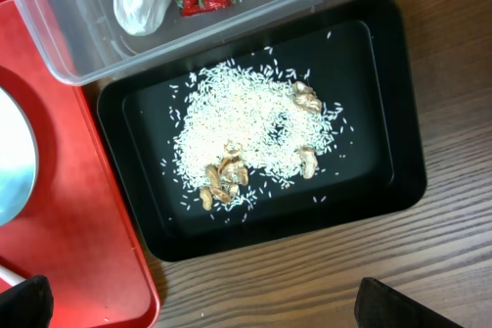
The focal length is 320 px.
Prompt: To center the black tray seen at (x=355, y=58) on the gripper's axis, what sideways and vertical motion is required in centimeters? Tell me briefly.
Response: You'd go 14.0 centimeters to the right and 4.9 centimeters up.

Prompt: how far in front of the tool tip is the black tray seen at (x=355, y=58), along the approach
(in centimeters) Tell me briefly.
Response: Looks like 24.1 centimeters.

